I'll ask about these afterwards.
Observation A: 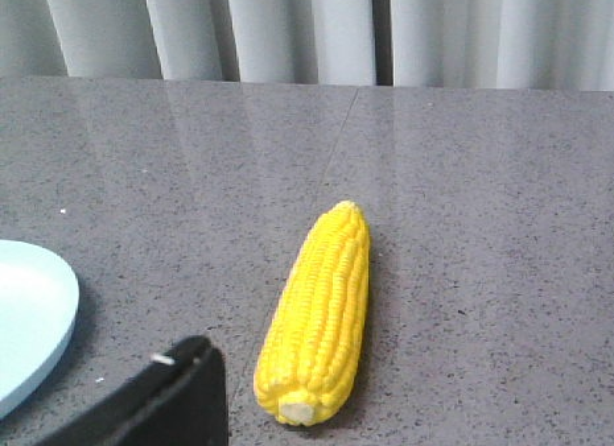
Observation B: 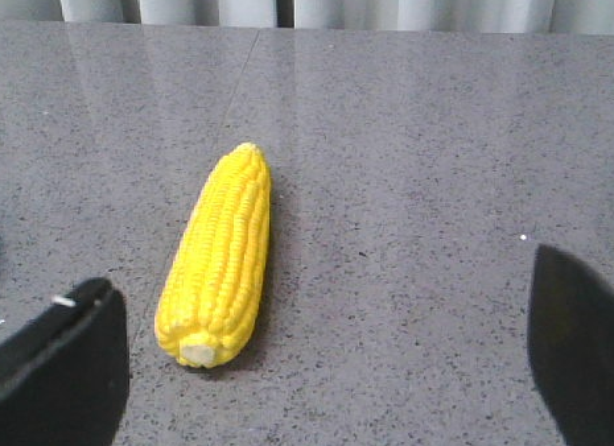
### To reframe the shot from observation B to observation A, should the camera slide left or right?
Left.

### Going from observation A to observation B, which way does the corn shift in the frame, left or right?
Left.

